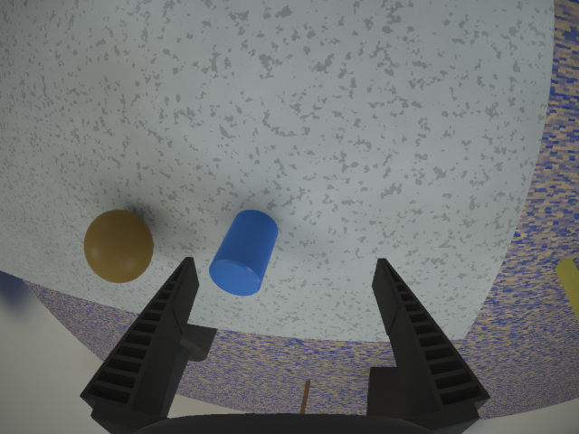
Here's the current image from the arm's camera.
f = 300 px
Does the end effector have to travel left to line up with the ball located at 118,246? -> Yes
For alignment with the cylinder located at 244,253, would you move the gripper left or right? -> That's left.
What's the left-right and up-down distance between where the gripper is pointing and point 423,37 in cm? -> Move 7.4 centimeters to the right and 10.9 centimeters up.
Which one's closer to the fingers, point 317,297 or point 458,179? -> Go with point 458,179.
Approach-axis distance from fingertips to the cylinder located at 244,253, please. Answer in cm. -> Looks like 4.7 centimeters.
